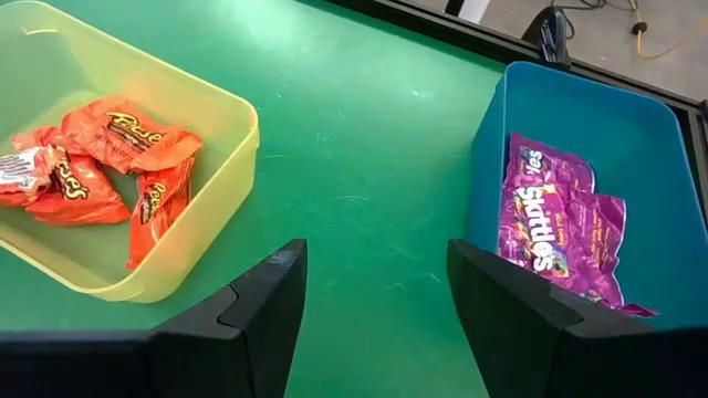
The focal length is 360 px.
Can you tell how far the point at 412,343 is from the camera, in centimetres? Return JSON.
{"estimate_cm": 22.1}
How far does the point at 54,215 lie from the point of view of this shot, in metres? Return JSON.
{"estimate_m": 0.213}
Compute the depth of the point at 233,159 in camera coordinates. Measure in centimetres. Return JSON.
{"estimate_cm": 19.4}
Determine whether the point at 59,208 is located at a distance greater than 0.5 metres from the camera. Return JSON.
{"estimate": false}
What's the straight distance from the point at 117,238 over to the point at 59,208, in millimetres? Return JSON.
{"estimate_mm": 35}
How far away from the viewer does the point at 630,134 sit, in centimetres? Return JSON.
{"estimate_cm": 27.7}
